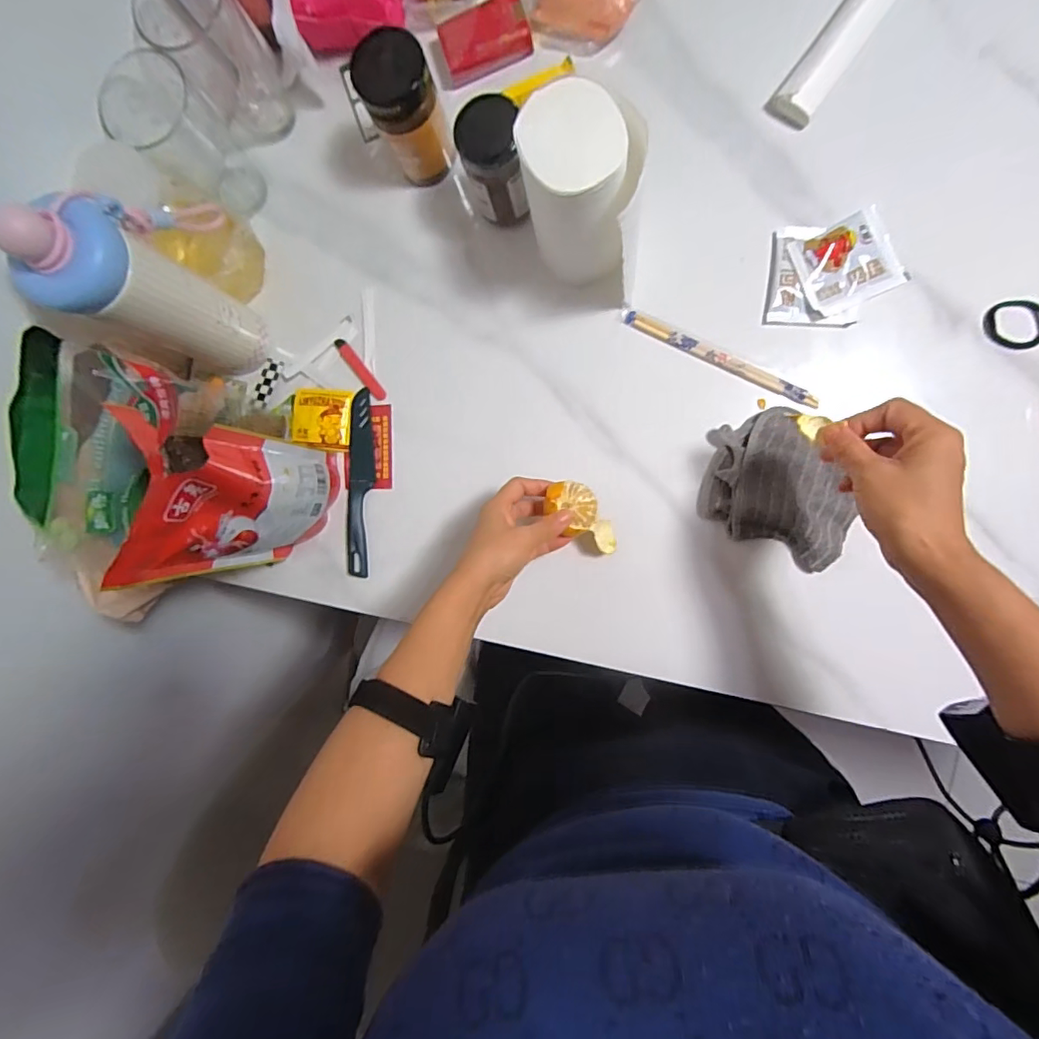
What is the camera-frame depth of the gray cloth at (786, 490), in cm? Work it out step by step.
Edges: (801, 414), (802, 571)
Real size across the line of sight ≈ 14.7 cm
Apparent size = √((802 - 801)² + (571 - 414)²) = 157 px
Focal length ≈ 520 px
Distance = focal length × real size / apparent size = 520 × 14.7 / 157 = 48.7 cm
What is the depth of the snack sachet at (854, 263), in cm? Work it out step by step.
Edges: (801, 289), (892, 245)
Real size across the line of sight ≈ 9.3 cm
Apparent size = √((892 - 801)² + (289 - 245)²) = 101 px
Distance = focal length × real size / apparent size = 520 × 9.3 / 101 = 47.9 cm
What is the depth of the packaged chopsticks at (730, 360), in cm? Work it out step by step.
Edges: (623, 314), (819, 406)
Real size across the line of sight ≈ 20.7 cm
Apparent size = √((819 - 623)² + (406 - 314)²) = 217 px
Distance = focal length × real size / apparent size = 520 × 20.7 / 217 = 49.6 cm
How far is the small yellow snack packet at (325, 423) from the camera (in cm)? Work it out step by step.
Edges: (288, 419), (351, 419)
Real size across the line of sight ≈ 6.8 cm
Apparent size = 351 - 288 = 63 px
Distance = focal length × real size / apparent size = 520 × 6.8 / 63 = 56.1 cm
